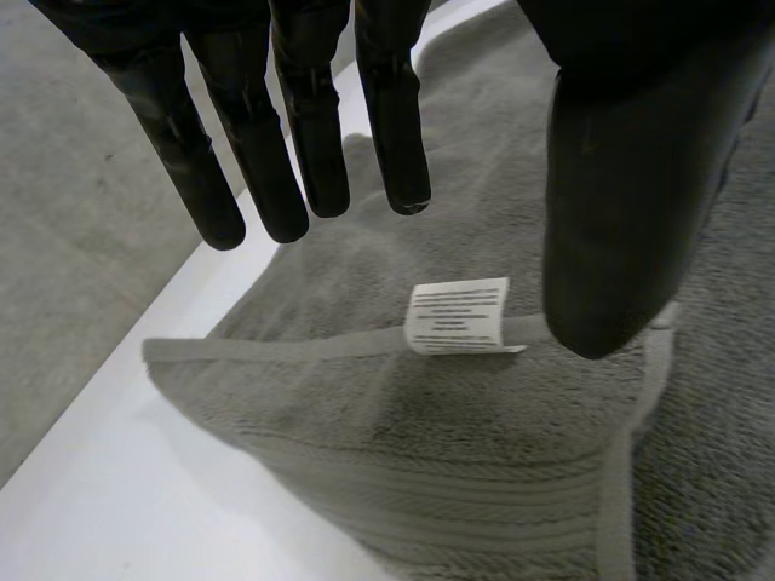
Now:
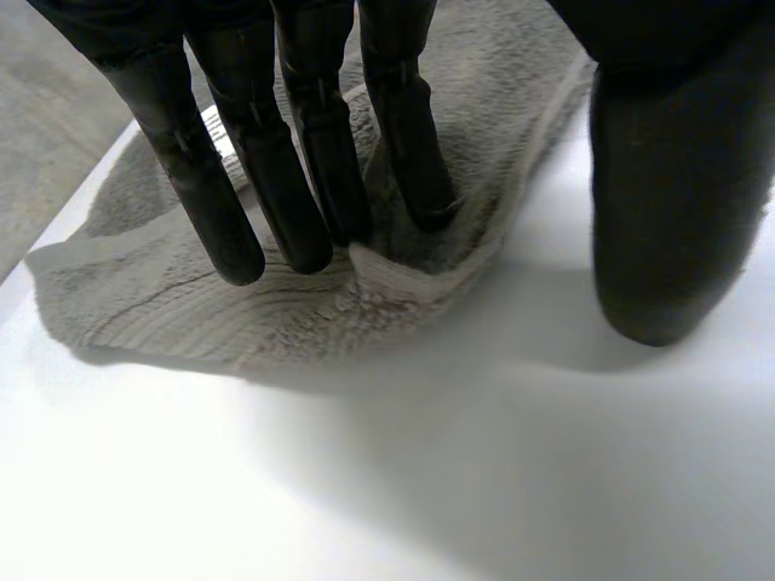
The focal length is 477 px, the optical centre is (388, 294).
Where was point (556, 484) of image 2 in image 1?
out of view
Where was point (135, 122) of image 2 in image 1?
[176, 278]
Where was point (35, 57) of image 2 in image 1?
[98, 230]
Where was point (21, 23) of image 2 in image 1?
[90, 204]
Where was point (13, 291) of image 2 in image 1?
[55, 450]
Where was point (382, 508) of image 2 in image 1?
out of view
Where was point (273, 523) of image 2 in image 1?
out of view
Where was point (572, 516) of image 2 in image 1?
out of view
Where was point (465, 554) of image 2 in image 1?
out of view
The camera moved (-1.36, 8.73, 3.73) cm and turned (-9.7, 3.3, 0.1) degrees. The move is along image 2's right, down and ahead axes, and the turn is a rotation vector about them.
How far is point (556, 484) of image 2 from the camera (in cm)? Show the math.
Match in image 1: out of view, so can't triangulate
Depth by eye ≈ 12.1 cm
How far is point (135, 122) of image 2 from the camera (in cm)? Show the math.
Match in image 1: (176, 278)
Lens distortion: small
Without the rotation = (176, 278) rotated by (9.7, -3.3, -0.1) degrees = (137, 195)
Disparity in y = 195 - 122 = 73 px
Pixels from centre = 195 - 294 = -99 px
Depth = (focal length × move down - pixels from centre × move ahead) / disparity = (477 × 8.73 - (-99) × 3.73) / 73 = (4164.21 - (-369.27)) / 73 = 4533.48 / 73 = 62.1 cm
